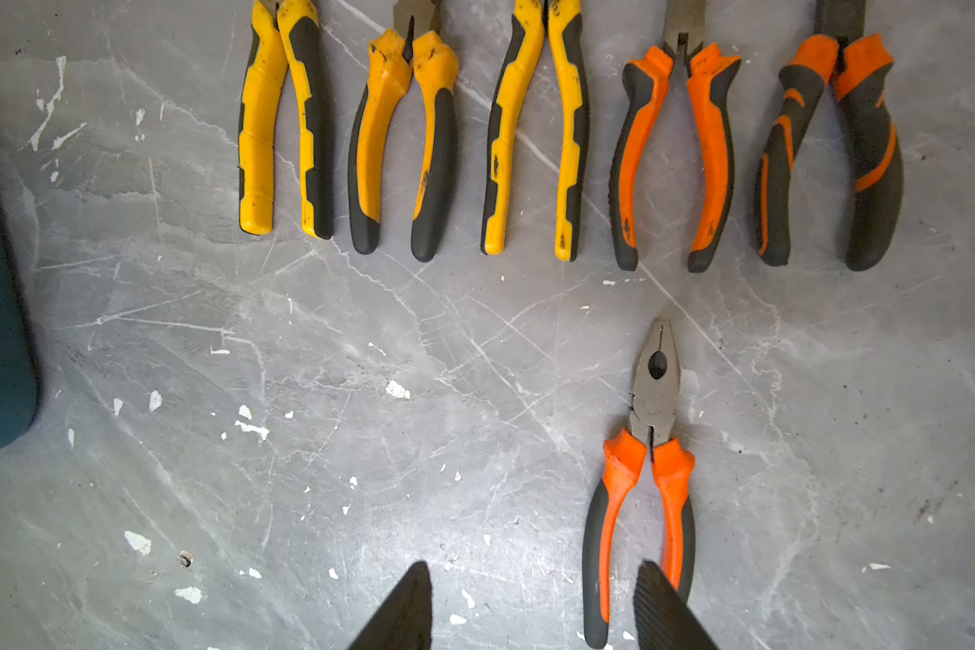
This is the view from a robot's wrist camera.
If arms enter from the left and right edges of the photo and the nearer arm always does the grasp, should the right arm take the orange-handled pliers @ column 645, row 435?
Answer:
yes
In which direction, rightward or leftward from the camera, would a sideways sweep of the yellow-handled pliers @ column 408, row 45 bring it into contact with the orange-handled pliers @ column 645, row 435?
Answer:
rightward
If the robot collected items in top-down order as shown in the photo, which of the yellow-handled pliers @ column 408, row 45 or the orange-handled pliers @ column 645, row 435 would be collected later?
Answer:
the orange-handled pliers
